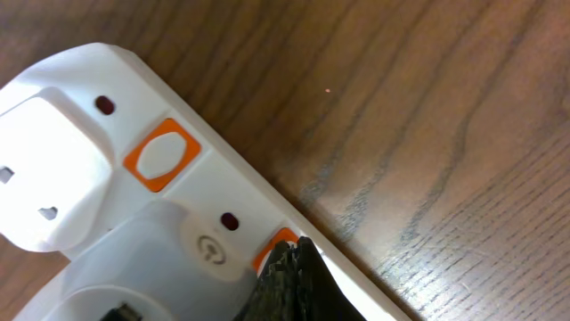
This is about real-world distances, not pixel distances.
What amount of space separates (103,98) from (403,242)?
0.406 feet

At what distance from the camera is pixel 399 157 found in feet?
0.372

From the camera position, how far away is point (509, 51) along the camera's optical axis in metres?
0.104

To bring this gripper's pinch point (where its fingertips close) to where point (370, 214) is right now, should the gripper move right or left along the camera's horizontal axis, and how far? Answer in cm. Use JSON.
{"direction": "right", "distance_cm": 3.6}

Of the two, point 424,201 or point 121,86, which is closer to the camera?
point 121,86

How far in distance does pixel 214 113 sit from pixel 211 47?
0.025m

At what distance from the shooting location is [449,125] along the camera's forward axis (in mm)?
110

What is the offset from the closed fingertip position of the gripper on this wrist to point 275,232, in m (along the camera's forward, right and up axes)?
(0.005, -0.002, 0.010)

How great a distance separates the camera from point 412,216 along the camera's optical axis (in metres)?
0.118

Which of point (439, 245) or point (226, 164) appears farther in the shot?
point (439, 245)

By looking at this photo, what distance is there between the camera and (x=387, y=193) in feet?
0.382

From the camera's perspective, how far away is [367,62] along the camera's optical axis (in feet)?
0.352

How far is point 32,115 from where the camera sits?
89mm

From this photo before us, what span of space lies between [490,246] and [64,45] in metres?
0.190

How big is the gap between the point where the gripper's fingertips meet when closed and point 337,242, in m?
0.036

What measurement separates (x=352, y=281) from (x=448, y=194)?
5.2 cm

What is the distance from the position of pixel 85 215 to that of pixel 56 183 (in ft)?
0.044

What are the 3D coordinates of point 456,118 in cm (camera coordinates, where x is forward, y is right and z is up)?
(10.9, 6.6, 1.6)

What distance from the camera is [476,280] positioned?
0.122m

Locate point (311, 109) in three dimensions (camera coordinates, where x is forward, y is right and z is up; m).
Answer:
(0.112, 0.011, 0.019)

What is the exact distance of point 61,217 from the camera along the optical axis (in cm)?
9.3

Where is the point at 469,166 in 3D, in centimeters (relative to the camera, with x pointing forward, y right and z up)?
(11.3, 7.4, -0.3)

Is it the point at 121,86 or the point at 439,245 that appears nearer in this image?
the point at 121,86

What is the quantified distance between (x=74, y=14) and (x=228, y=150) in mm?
80

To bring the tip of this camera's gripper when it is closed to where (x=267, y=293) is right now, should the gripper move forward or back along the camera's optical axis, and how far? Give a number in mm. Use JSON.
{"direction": "back", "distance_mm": 32}
